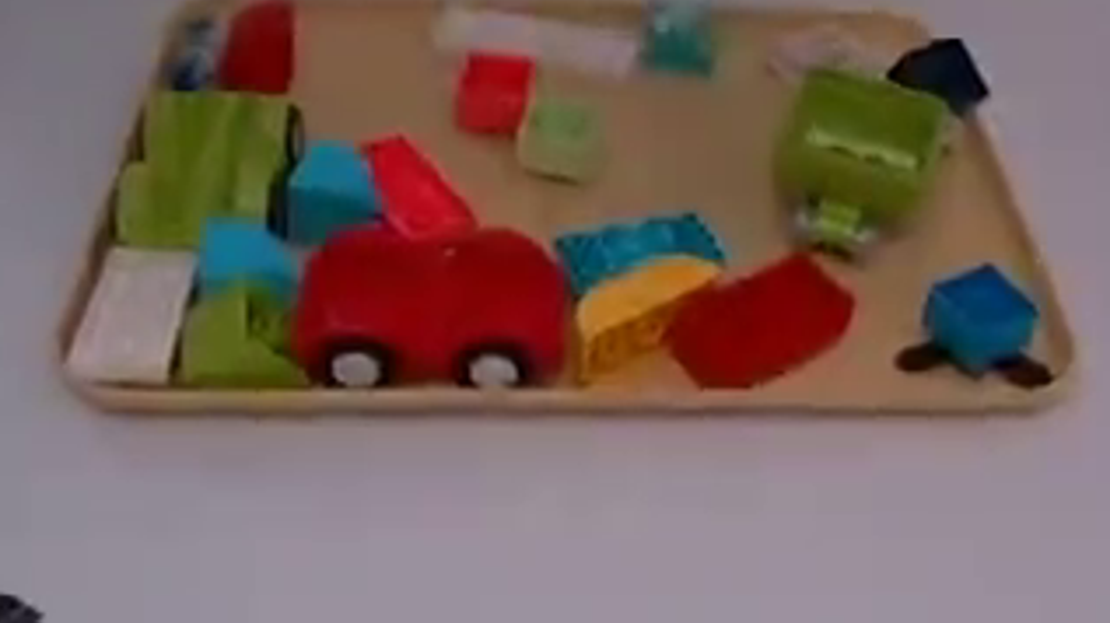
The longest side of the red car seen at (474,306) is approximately 9.5 centimetres.
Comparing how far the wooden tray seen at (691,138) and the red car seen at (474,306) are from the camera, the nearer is the red car.
